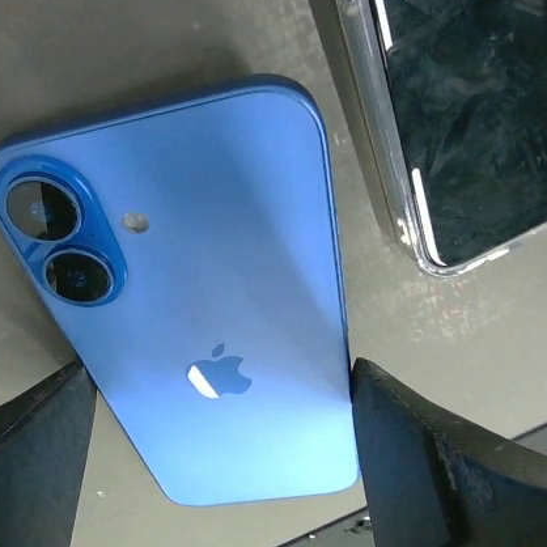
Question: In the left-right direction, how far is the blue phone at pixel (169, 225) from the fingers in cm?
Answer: Something like 1.1 cm left.

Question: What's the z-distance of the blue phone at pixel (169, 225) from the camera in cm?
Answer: Close to 10.8 cm.

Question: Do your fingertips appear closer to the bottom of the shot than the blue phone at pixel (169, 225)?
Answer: Yes.

